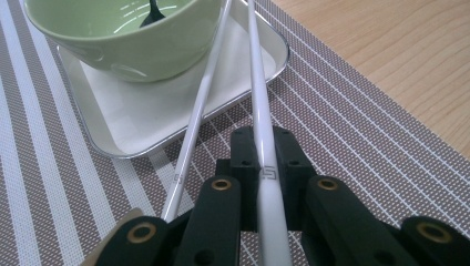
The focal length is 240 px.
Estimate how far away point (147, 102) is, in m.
0.181
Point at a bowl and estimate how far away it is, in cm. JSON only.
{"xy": [147, 52], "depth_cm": 13.5}
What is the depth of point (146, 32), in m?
0.121
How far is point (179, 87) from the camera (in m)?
0.185
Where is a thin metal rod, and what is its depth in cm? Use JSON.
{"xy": [269, 202], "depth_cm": 7.4}
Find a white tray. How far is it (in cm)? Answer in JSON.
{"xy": [134, 113], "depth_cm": 17.7}
